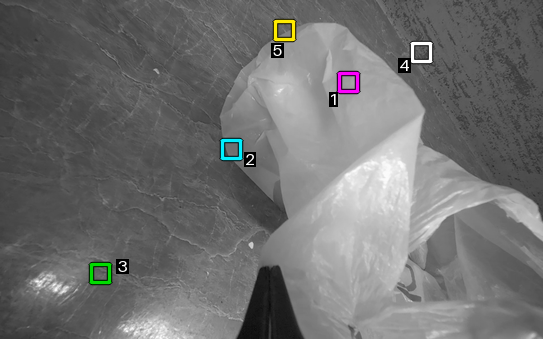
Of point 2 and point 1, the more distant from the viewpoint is point 2.
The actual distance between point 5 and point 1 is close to 21.4cm.
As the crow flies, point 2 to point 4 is 56.3cm.
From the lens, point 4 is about 47.9cm away.
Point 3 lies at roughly 14.5cm from the camera.
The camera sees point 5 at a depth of 27.9cm.
